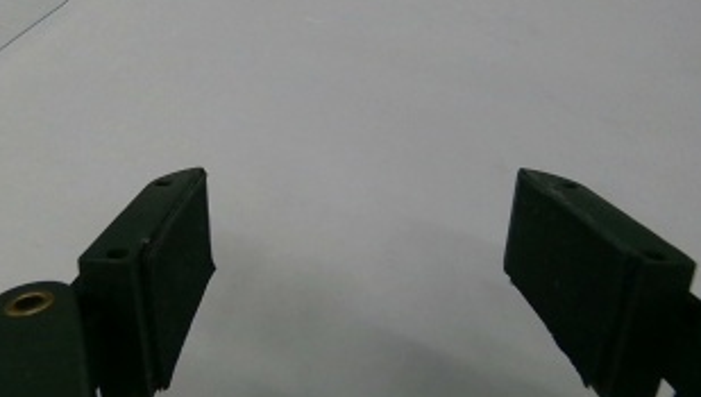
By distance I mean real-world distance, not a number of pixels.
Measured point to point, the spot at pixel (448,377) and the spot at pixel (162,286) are 3.0 inches apart.
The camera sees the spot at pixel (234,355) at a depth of 4.7 inches.
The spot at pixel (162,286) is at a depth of 2.8 inches.
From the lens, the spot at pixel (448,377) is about 4.8 inches away.
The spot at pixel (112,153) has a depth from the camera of 6.3 inches.
